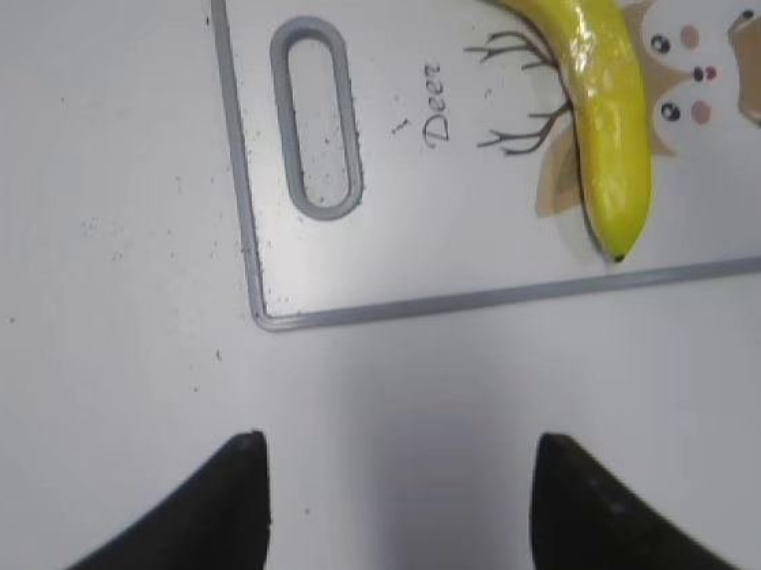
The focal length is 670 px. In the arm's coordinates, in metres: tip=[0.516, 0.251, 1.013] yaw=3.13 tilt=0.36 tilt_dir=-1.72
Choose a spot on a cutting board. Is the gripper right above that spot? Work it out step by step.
Cutting board: at (402, 128)
Where the gripper would land: (370, 367)
Offset right in the image: about 0.016 m
Offset up in the image: about 0.129 m
Image right, in the arm's axes = (cos(yaw), sin(yaw)) = (cos(3.13), sin(3.13)) = (-1.000, 0.012)
Image up, in the arm's axes = (-sin(yaw), cos(yaw)) = (-0.012, -1.000)
Move = offset right * image right + offset up * image up = 0.016 * (-1.000, 0.012) + 0.129 * (-0.012, -1.000) = (-0.018, -0.129) m
New position = tip + move = (0.516, 0.251) + (-0.018, -0.129) = (0.498, 0.122) m
Length of the move = sqrt((-0.018)^2 + (-0.129)^2) = 0.130 m
Lined up (within 0.02 m)? 0.130 >= 0.02, so no
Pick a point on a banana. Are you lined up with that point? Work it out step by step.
Banana: at (586, 34)
Where the gripper would land: (370, 367)
Offset right in the image: about 0.102 m
Offset up in the image: about 0.166 m
Image right, in the arm's axes = (cos(yaw), sin(yaw)) = (cos(3.13), sin(3.13)) = (-1.000, 0.012)
Image up, in the arm's axes = (-sin(yaw), cos(yaw)) = (-0.012, -1.000)
Move = offset right * image right + offset up * image up = 0.102 * (-1.000, 0.012) + 0.166 * (-0.012, -1.000) = (-0.104, -0.165) m
New position = tip + move = (0.516, 0.251) + (-0.104, -0.165) = (0.412, 0.086) m
Length of the move = sqrt((-0.104)^2 + (-0.165)^2) = 0.195 m
Lined up (within 0.02 m)? 0.195 >= 0.02, so no
